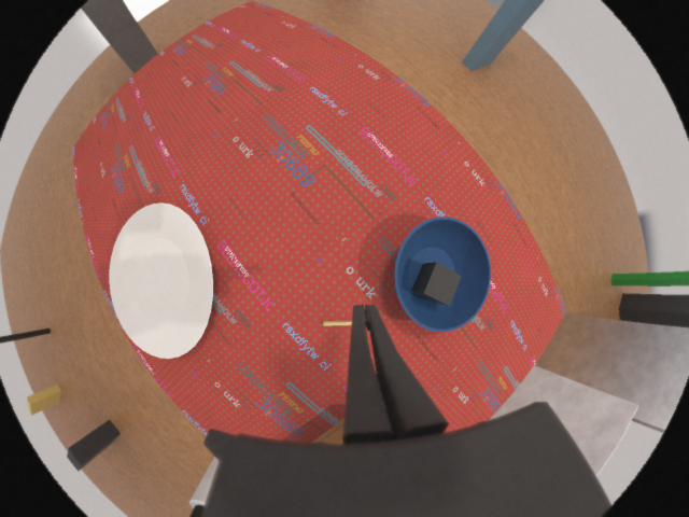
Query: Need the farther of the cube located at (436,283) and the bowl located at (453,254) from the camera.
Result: Farther: the bowl
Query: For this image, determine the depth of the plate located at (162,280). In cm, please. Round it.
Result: I'd estimate 22 cm.
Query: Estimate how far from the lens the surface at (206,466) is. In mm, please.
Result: Approximately 728 mm.
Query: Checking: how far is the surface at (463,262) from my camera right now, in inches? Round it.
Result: Maybe 10 in.
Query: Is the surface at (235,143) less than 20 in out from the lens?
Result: Yes.
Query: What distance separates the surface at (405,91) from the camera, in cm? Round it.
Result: Roughly 27 cm from the viewpoint.
